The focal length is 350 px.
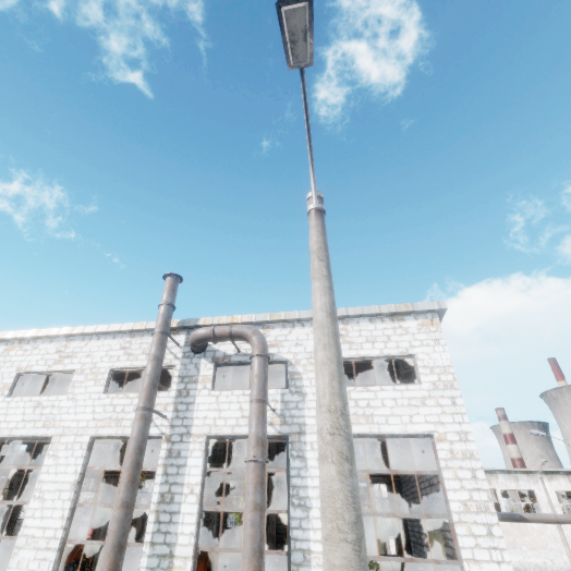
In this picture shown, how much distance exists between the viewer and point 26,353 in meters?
15.2

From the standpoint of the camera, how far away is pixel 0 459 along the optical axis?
31459 millimetres

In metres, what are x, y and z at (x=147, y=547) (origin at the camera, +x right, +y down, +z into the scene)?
(-4.21, 7.93, 10.83)

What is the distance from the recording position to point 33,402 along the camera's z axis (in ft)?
45.5

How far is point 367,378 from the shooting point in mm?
21677

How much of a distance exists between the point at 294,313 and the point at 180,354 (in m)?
4.91

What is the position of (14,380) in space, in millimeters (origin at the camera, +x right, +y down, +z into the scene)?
(-11717, 4143, 14601)

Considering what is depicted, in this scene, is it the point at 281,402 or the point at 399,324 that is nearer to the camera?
the point at 281,402

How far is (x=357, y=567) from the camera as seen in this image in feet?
10.1

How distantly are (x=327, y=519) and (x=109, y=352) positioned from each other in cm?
1379

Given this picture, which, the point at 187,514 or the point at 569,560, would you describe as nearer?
the point at 187,514

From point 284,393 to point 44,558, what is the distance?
905 centimetres

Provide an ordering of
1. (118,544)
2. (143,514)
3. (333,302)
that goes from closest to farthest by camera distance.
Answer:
(333,302) → (118,544) → (143,514)

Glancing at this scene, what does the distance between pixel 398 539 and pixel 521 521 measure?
9.61 metres

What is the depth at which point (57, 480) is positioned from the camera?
12186mm

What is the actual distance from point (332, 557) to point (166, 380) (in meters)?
18.9

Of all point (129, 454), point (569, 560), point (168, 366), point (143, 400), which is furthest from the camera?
point (569, 560)

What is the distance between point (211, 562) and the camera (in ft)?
76.3

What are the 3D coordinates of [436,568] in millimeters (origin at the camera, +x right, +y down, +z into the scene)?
(7575, 14330, 19247)

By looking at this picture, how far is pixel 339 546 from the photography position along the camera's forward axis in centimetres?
314

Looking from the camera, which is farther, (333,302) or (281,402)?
(281,402)

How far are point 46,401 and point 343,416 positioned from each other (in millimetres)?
14790

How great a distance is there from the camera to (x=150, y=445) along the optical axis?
23.9 m
